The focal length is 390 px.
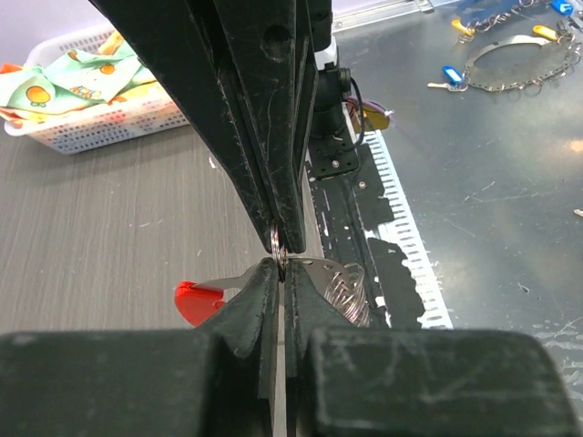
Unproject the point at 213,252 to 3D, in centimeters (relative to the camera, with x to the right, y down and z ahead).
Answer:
(-11.2, 4.9, 56.7)

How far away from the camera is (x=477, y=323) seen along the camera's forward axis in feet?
1.48

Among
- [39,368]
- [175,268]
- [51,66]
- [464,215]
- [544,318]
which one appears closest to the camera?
[39,368]

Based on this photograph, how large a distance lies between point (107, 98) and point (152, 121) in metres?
0.09

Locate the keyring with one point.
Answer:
(344, 289)

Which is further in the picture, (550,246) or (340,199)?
(340,199)

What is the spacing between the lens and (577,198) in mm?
510

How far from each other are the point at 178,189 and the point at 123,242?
119 mm

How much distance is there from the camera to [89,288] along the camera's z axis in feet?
1.88

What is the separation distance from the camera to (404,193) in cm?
56.1

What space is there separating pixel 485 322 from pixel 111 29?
0.82 m

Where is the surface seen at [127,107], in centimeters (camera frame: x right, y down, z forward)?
(-27.0, -18.3, 64.5)

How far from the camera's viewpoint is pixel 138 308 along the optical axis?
1.776ft

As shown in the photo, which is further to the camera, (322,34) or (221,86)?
(322,34)

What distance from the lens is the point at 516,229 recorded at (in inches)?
19.75

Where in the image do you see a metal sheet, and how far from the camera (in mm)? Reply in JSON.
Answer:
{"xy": [493, 182], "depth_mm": 544}

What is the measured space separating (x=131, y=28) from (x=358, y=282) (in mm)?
441

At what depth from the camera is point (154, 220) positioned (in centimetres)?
61.7

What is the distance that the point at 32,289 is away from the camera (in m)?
0.59
